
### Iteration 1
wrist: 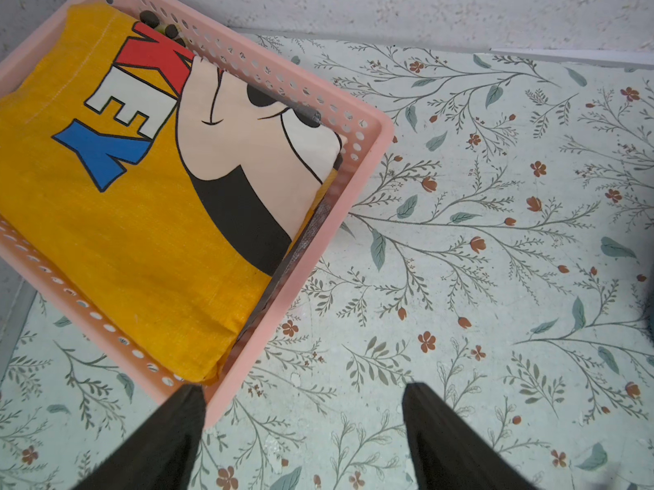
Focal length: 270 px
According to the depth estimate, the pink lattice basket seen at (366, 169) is 21.2 cm from the camera.

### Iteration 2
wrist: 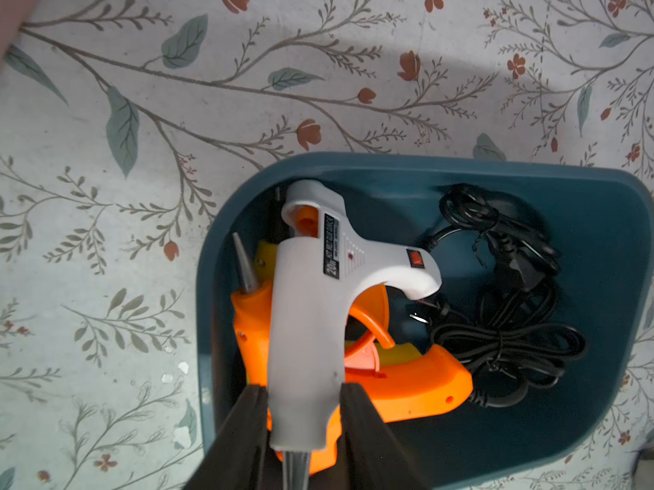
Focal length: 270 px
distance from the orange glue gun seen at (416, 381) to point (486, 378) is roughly 9.4 cm
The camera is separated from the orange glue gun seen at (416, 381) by 14.5 cm.
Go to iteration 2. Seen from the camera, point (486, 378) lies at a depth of 20.5 cm.
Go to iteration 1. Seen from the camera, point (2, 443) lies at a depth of 22.9 cm.
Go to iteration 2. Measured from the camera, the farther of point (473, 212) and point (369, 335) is point (473, 212).
